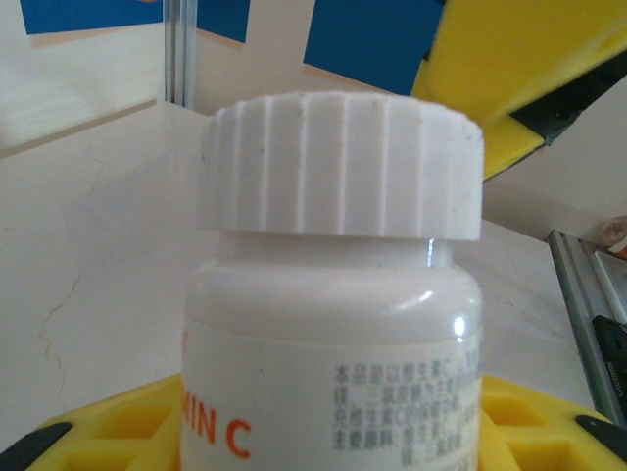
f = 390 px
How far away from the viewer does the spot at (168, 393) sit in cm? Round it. around 7 centimeters
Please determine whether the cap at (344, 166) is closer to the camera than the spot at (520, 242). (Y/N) Y
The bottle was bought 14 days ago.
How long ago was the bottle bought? It was bought 14 days ago.
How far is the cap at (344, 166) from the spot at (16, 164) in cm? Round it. around 56 centimeters
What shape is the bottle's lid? It is a short, wide cylinder with vertical ridges around its side.
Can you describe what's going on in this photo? A white bottle with orange lettering and Chinese text on its label is seen up close, with yellow and black gripper parts around it. Behind it is a pale surface with faint vein-like lines. Blue panels on a light wall and some metal framing are visible in the background.
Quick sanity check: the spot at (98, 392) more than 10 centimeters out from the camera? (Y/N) Y
